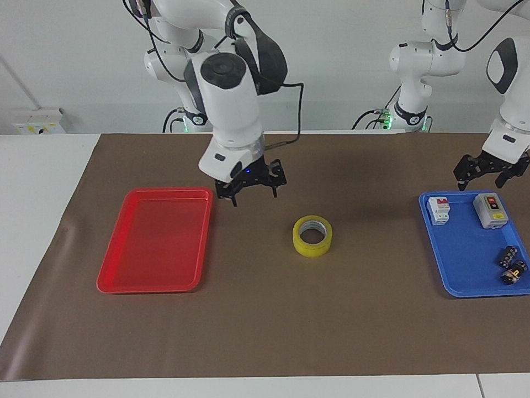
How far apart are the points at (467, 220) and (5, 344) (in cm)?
125.7
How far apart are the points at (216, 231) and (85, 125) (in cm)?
147.9
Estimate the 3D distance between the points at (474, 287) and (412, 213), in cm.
26.9
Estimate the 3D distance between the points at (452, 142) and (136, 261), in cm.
111.2
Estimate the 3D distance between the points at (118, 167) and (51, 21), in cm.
90.0
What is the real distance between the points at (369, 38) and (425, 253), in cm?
113.0
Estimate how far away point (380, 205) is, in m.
1.067
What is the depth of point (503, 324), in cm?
85.8
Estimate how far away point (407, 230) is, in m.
1.016
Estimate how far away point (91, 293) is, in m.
0.882
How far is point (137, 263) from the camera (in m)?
0.932
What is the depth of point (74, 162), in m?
1.143
